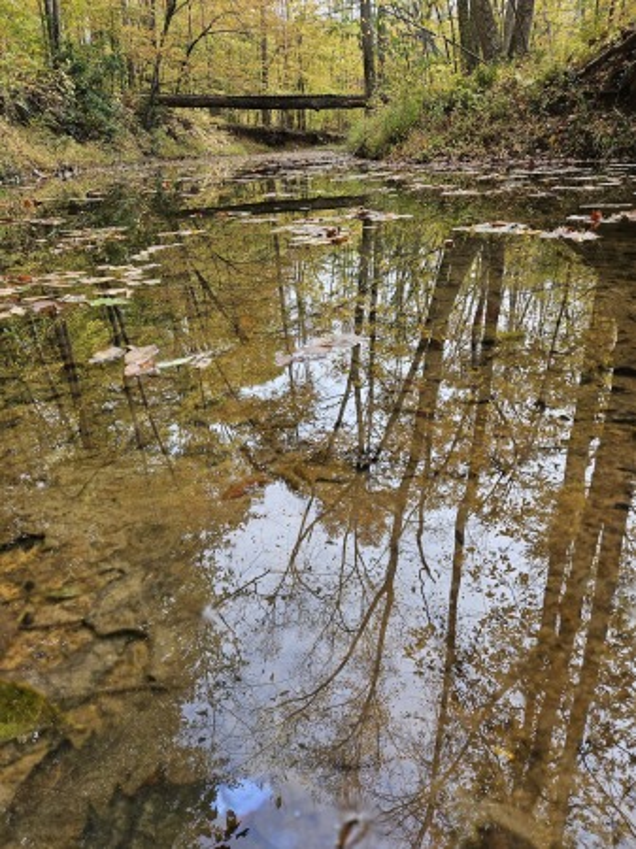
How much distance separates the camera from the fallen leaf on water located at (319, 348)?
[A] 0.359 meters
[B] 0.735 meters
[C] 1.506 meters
C
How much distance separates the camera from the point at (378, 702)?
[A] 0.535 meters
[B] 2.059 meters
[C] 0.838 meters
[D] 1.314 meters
C
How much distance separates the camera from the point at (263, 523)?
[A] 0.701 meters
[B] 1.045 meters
B
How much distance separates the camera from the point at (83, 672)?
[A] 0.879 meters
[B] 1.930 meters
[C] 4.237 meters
A
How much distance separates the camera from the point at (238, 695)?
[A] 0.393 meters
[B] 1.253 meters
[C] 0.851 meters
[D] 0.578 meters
C
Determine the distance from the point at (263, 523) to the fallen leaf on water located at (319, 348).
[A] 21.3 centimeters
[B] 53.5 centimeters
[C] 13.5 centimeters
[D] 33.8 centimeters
B
